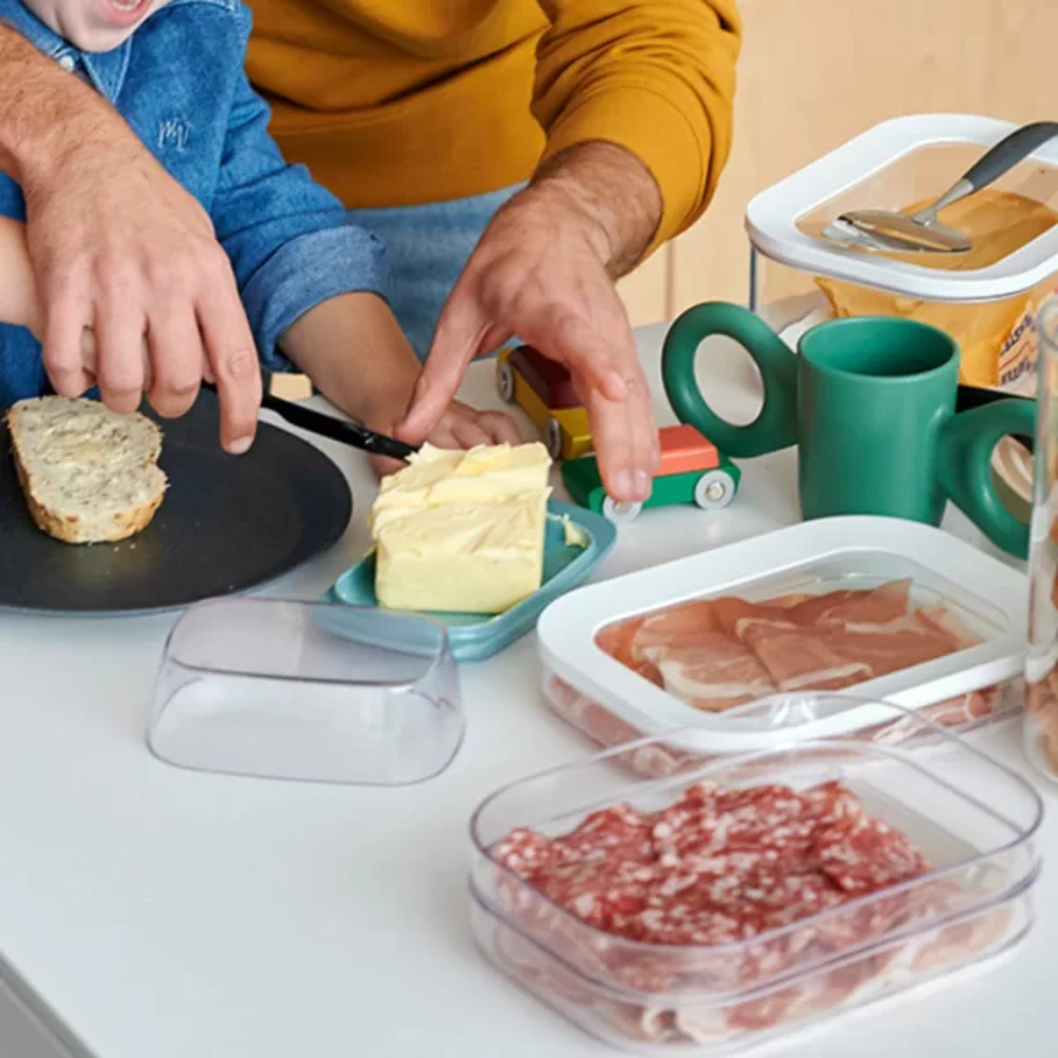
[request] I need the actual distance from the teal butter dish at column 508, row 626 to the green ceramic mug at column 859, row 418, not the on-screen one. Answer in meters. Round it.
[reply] 0.17 m
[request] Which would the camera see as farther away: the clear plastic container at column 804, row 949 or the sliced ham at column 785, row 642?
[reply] the sliced ham
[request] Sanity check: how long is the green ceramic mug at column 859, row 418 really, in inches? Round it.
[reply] 7 in
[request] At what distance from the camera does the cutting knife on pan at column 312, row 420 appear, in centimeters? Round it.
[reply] 122 cm
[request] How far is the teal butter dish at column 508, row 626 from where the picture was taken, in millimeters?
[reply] 1069 mm
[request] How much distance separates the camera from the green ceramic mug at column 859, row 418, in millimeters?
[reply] 1121 mm
